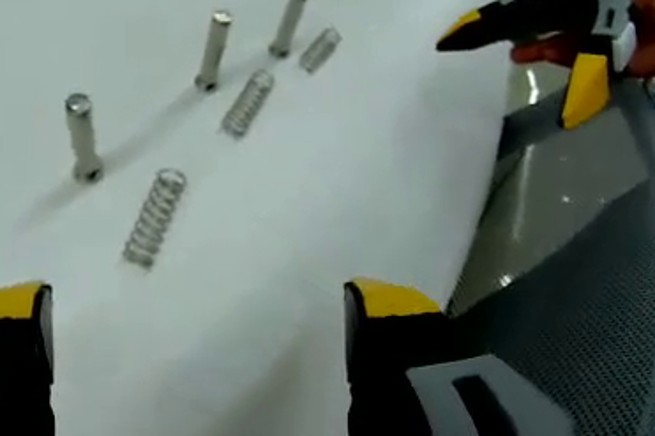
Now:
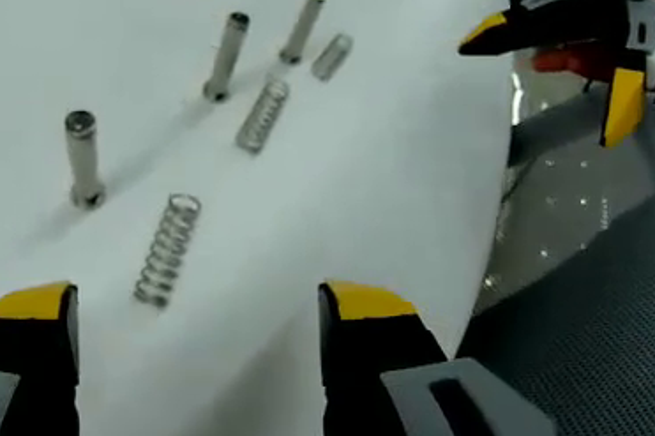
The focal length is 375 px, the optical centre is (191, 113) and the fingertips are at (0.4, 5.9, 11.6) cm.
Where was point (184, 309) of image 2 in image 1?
[169, 272]
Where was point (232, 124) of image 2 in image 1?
[219, 111]
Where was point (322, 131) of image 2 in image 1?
[305, 118]
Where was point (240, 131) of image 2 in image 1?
[226, 117]
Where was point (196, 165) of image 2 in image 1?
[185, 146]
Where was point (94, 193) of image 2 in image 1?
[93, 169]
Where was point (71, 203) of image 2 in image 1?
[73, 179]
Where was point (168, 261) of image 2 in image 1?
[155, 227]
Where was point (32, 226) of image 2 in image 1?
[38, 199]
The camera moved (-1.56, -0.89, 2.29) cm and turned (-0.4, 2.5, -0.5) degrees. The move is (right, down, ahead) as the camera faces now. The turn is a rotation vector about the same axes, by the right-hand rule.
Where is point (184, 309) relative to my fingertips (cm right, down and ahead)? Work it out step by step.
Same point in image 1: (169, 272)
Lens distortion: too large to triangulate
Depth by eye ~ 14.7 cm
Right of the camera ~ -0.3 cm
Down from the camera ~ 8.5 cm
From the fingertips = (right, down, depth) - fingertips = (-0.3, 8.5, 14.7) - (0.4, 5.9, 11.6) = (-0.7, 2.6, 3.1) cm
Would the fingertips close on that exact spot? no
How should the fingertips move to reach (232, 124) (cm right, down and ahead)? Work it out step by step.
Same point in image 1: (219, 111)
Lens distortion: small
Without the rotation = (219, 111) rotated by (0.4, -2.5, 0.5) degrees = (203, 109)
Parallax in x = 203 - 232 = -29 px
Pixels from centre = 203 - 191 = 12 px
Depth = (focal length * move right - pixels from centre * move ahead) / parallax = (375 * (-1.56) - 12 * 2.29) / (-29) = (-585 - 27.48) / (-29) = -612.48 / (-29) = 21.1 cm
Right of the camera = (x - centre x) * depth / focal length = (232 - 191) * 21.1 / 375 = 2.3 cm
Down from the camera = (y - centre y) * depth / focal length = (124 - 113) * 21.1 / 375 = 0.6 cm
From the fingertips = (right, down, depth) - fingertips = (2.3, 0.6, 21.1) - (0.4, 5.9, 11.6) = (1.9, -5.3, 9.5) cm
Would the fingertips close on that exact spot? no
